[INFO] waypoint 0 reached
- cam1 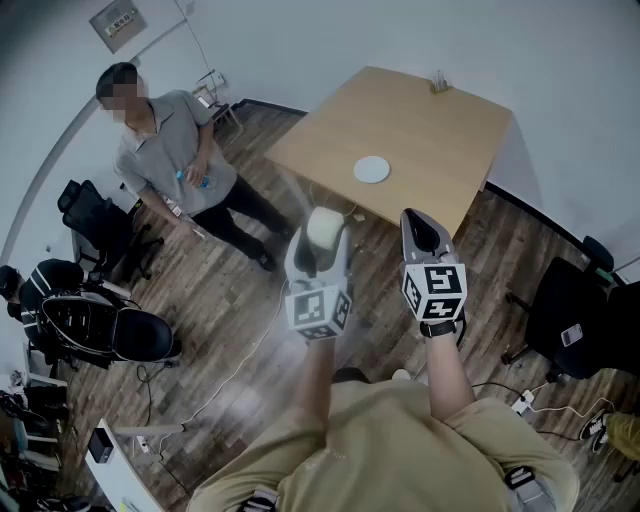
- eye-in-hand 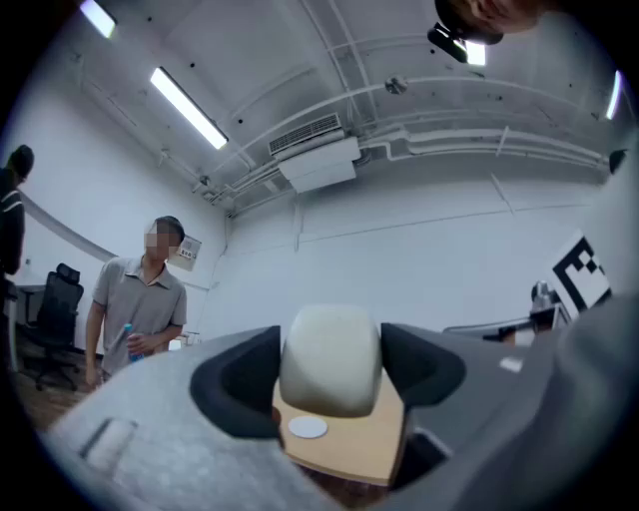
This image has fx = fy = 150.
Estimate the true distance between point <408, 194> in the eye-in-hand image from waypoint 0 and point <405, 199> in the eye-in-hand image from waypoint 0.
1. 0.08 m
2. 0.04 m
1
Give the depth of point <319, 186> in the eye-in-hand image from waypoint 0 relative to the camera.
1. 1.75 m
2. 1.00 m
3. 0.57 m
1
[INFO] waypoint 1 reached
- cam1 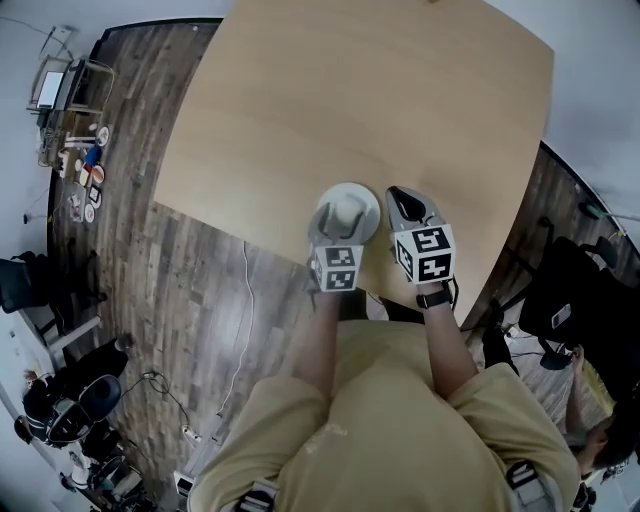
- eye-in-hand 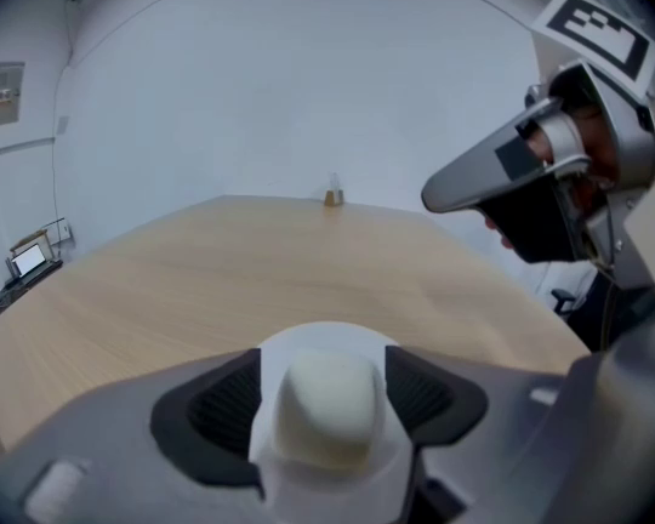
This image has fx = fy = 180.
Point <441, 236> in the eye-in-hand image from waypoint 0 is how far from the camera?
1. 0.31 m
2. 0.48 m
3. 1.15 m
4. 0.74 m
3
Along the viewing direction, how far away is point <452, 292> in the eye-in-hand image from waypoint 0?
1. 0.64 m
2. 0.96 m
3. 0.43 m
2
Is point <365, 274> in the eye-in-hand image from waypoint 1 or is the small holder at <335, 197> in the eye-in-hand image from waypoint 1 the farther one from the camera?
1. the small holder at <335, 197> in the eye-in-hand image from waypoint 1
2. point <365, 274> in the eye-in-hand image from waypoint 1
1
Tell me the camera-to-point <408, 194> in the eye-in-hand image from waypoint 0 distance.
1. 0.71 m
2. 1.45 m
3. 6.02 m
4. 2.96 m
2
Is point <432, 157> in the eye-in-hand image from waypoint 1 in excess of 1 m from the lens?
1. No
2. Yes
1
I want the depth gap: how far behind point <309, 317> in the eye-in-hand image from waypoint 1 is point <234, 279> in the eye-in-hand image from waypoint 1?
0.04 m
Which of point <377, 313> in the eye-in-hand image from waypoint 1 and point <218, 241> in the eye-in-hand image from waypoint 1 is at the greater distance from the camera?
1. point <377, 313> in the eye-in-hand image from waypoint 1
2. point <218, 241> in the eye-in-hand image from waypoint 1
2
